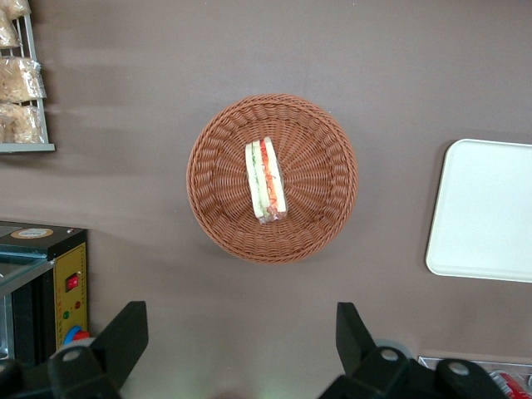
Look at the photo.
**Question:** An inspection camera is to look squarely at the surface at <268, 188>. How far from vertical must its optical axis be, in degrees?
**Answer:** approx. 36 deg

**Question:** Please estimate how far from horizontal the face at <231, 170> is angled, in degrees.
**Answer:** approx. 2 deg

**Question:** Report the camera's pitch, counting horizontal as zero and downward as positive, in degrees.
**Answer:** approx. 80 deg

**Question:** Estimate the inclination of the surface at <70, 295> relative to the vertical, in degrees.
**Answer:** approx. 1 deg

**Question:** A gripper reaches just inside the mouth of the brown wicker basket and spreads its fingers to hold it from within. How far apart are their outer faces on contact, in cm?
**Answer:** approx. 27.5 centimeters

